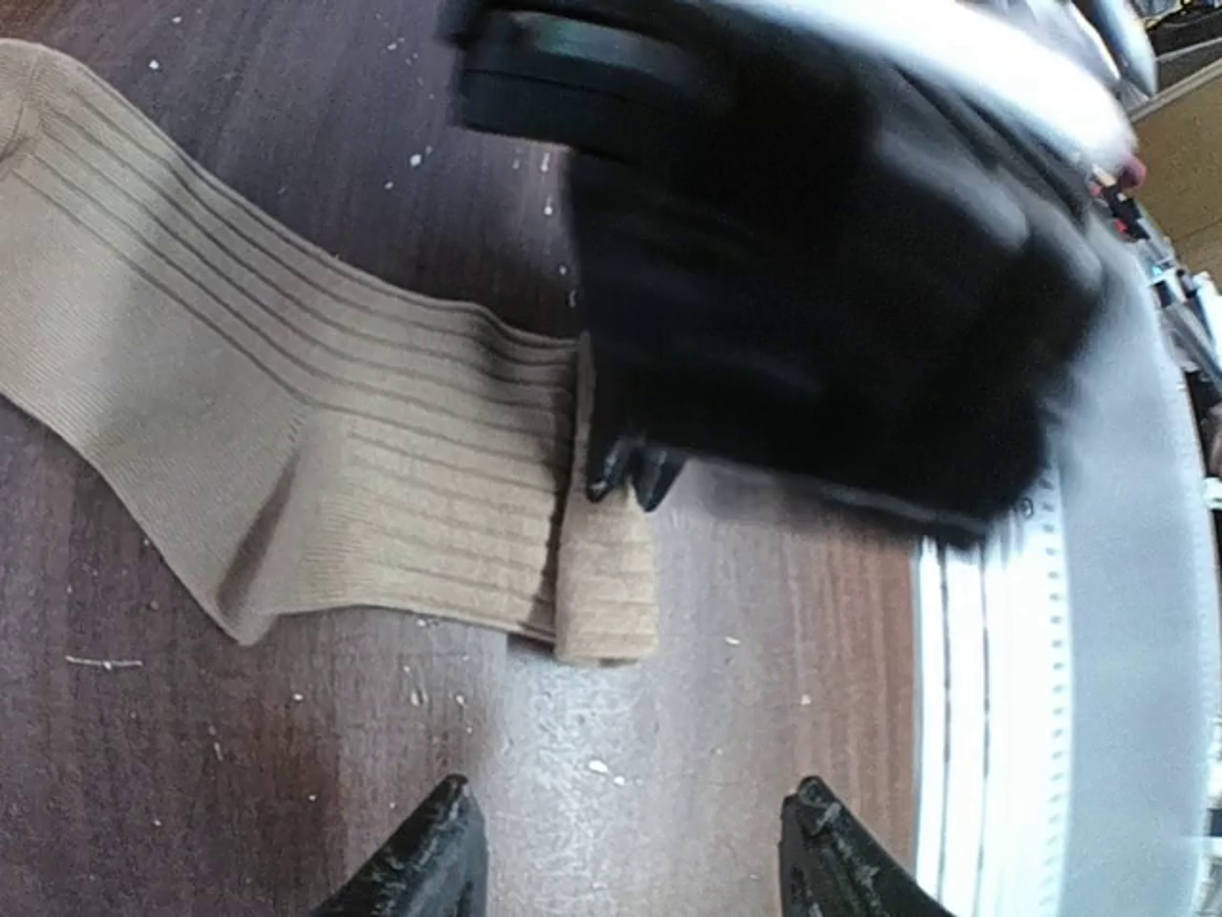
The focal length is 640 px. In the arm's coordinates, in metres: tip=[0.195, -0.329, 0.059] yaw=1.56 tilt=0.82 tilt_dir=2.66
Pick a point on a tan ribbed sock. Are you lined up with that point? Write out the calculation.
Tan ribbed sock: pixel (287, 442)
Spot straight below the gripper: (532, 761)
Error right in the image ≈ -0.062 m
Error up in the image ≈ 0.068 m
Image right, in the arm's axes = (cos(yaw), sin(yaw)) = (cos(1.56), sin(1.56)) = (0.011, 1.000)
Image up, in the arm's axes = (-sin(yaw), cos(yaw)) = (-1.000, 0.011)
Move = error right × image right + error up × image up = -0.062 × (0.011, 1.000) + 0.068 × (-1.000, 0.011) = (-0.069, -0.061) m
New position = tip + move = (0.195, -0.329) + (-0.069, -0.061) = (0.126, -0.390) m
Distance to move = √((-0.069)² + (-0.061)²) = 0.092 m
Lined up (within 0.02 m)? 0.092 ≥ 0.02, so no
